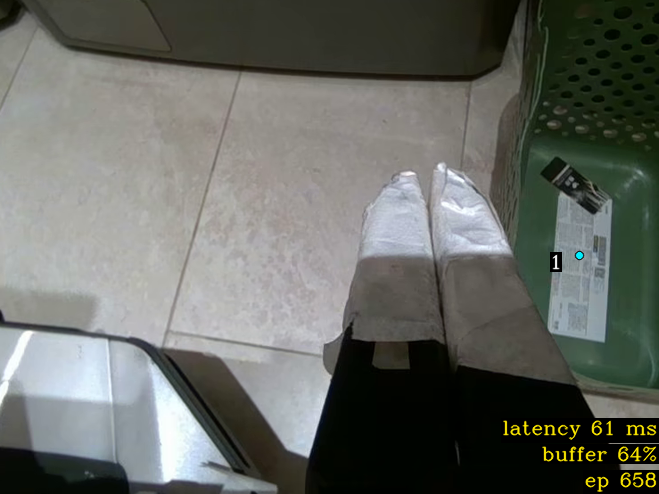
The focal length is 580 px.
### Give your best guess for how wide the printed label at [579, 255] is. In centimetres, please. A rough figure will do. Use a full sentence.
Measured across, the printed label at [579, 255] comes to 7 cm.

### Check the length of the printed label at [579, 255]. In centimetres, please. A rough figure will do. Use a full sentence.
The estimate for the length of the printed label at [579, 255] is 17 cm.

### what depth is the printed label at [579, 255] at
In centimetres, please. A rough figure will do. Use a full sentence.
The printed label at [579, 255] has a depth from the camera of 74 cm.

